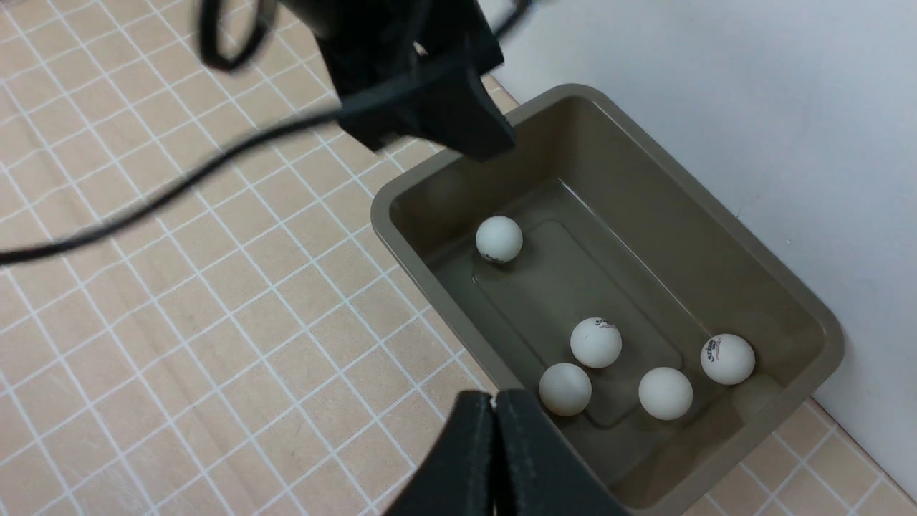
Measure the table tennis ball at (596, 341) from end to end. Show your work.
True size: about 3.9 cm
Opposite edges: (596, 317), (596, 368)
Size in pixels = 368 - 317 = 51 px
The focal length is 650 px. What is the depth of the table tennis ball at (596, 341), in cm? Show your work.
Depth = focal length * true size / size in pixels = 650 * 3.9 / 51 = 49.7 cm
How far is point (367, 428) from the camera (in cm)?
49.7
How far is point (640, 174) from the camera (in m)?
0.534
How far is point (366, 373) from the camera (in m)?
0.517
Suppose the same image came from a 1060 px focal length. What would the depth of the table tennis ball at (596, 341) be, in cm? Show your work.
Depth = focal length * true size / size in pixels = 1060 * 3.9 / 51 = 81.1 cm
